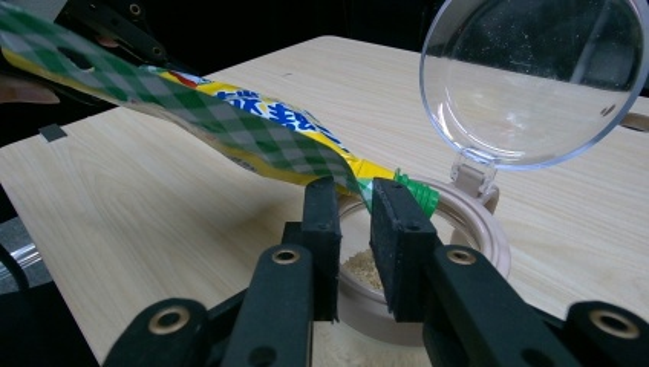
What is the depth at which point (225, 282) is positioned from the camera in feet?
0.760

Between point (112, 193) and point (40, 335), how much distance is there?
128 millimetres

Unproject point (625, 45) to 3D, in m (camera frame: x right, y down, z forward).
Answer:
(0.099, -0.045, 0.108)

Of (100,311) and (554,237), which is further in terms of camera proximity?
(554,237)

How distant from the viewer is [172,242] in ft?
0.862

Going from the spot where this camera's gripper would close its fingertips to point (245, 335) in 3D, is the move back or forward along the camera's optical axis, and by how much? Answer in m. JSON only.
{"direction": "back", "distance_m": 0.062}

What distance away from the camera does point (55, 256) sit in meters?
0.256

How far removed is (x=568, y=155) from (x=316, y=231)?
106mm

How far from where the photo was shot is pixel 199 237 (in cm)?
26.5

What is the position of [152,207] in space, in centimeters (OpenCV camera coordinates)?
(-15.4, 2.2, 29.7)

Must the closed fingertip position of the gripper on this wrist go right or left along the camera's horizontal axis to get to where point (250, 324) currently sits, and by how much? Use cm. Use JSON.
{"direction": "left", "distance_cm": 2.0}

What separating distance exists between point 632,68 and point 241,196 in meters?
0.268

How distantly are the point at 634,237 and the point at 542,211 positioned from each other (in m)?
0.060

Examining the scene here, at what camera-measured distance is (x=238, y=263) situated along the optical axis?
24.4cm

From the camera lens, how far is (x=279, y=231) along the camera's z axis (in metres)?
0.268

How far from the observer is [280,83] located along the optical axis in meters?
0.510

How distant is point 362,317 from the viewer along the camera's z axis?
0.114 metres

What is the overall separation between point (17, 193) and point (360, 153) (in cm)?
33.9

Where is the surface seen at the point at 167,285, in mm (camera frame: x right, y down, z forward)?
(-109, 72, 231)

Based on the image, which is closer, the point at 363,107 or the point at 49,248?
the point at 49,248

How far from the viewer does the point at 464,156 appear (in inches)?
6.09

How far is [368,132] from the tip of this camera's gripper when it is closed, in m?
0.283

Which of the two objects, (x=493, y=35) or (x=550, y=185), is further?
(x=550, y=185)

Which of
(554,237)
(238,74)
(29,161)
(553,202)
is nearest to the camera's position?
(554,237)

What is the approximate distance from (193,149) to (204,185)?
0.074m

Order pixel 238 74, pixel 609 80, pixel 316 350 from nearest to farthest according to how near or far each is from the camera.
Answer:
1. pixel 609 80
2. pixel 316 350
3. pixel 238 74

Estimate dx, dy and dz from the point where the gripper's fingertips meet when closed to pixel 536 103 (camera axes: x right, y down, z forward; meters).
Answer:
(0.079, -0.040, 0.024)
